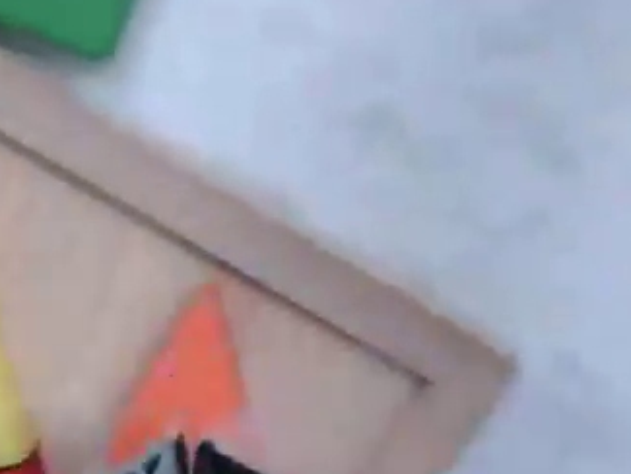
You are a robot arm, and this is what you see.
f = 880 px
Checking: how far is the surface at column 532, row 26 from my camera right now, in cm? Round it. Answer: About 13 cm
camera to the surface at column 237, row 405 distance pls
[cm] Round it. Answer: About 15 cm
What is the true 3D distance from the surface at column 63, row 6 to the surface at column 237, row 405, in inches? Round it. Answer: About 3 in
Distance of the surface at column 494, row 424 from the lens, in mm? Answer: About 151 mm
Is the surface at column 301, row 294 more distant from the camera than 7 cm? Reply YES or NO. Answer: YES
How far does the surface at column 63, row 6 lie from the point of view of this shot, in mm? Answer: About 127 mm
